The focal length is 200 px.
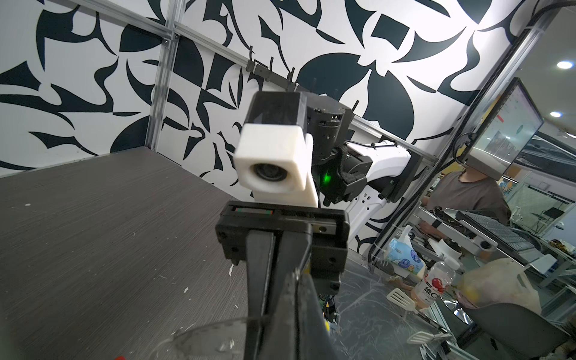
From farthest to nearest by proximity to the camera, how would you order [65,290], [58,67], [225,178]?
[225,178]
[58,67]
[65,290]

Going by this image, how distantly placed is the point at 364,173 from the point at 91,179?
28.97 inches

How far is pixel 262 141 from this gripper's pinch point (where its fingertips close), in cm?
6.6

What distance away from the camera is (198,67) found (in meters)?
0.75

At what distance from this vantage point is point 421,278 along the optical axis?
2.524 feet

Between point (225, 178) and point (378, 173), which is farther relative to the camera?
point (225, 178)

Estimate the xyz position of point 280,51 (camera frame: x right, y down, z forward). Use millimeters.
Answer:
(-52, -384, 685)

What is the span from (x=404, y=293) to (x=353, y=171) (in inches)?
25.52

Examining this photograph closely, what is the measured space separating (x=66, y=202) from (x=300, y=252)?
0.66m

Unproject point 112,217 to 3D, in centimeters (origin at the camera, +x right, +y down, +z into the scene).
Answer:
(-45.7, 10.7, 49.9)

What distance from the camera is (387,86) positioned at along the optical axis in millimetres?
653

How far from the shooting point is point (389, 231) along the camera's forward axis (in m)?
0.75

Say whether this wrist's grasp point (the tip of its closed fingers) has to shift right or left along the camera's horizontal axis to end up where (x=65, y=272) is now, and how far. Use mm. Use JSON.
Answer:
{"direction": "left", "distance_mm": 425}

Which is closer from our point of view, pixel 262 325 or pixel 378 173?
pixel 262 325

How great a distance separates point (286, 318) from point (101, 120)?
0.87 m

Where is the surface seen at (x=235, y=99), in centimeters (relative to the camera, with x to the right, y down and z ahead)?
(-22.9, -25.6, 76.0)

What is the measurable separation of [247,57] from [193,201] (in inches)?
19.80

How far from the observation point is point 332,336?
0.49 m

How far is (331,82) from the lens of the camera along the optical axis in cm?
68.0

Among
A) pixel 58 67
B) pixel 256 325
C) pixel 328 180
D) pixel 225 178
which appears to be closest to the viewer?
pixel 256 325

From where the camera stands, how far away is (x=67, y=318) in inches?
12.79

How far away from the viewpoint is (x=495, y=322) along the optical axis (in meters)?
1.02

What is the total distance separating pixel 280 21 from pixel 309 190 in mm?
712

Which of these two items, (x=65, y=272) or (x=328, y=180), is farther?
(x=65, y=272)

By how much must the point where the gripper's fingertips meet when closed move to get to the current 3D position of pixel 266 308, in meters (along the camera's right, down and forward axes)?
(-0.016, 0.022, 0.020)

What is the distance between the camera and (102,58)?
22.77 inches

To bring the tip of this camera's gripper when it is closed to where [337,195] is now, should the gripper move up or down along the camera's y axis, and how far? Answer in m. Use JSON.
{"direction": "up", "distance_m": 0.024}
